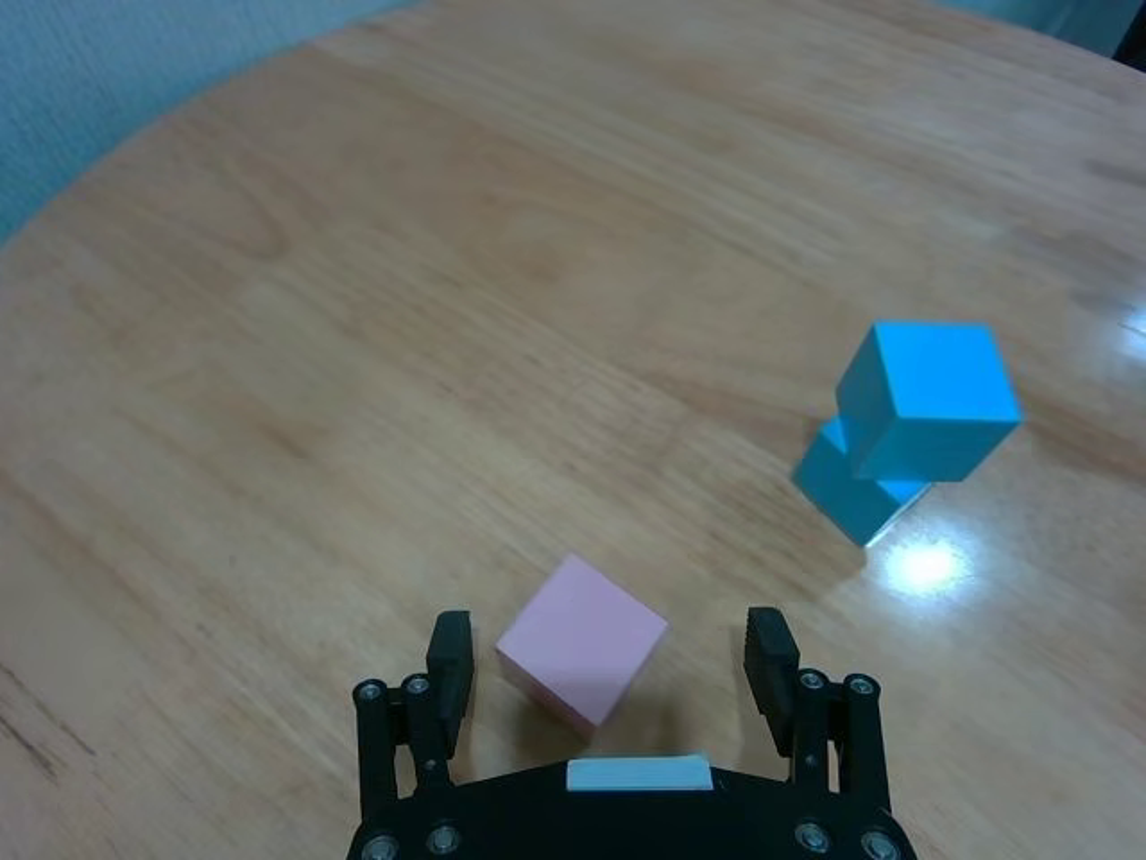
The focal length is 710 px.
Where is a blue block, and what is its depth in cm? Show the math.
Location: (928, 404)
Opposite edges: (836, 399), (1017, 404)
Apparent size = √((1017 - 836)² + (404 - 399)²) = 181 px
True size ≈ 4.4 cm
Distance from the camera = focal length × true size / apparent size = 710 × 4.4 / 181 = 17.3 cm
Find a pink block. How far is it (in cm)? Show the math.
Location: (582, 636)
Opposite edges: (541, 694), (622, 589)
Apparent size = √((622 - 541)² + (694 - 589)²) = 133 px
True size ≈ 3.1 cm
Distance from the camera = focal length × true size / apparent size = 710 × 3.1 / 133 = 16.5 cm
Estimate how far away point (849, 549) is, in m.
0.211
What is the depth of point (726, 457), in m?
0.227
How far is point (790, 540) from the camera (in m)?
0.212
